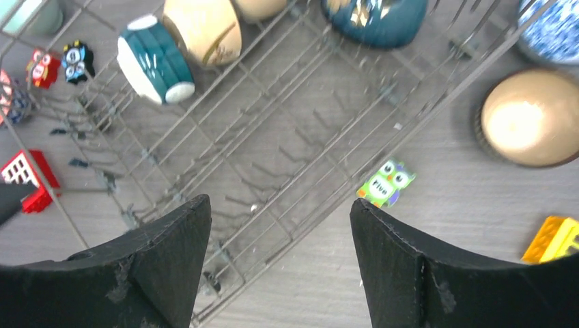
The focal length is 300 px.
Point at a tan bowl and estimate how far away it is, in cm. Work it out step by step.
Pixel: (203, 20)
Edges: (171, 32), (240, 32)
Apparent size = 240 - 171 = 69 px
Actual size ~ 8.4 cm
Depth = focal length * actual size / apparent size = 300 * 8.4 / 69 = 36.5 cm
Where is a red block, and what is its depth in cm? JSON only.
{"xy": [18, 173], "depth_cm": 51.3}
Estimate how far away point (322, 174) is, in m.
0.424
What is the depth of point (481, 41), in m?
0.388
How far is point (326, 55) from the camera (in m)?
0.432
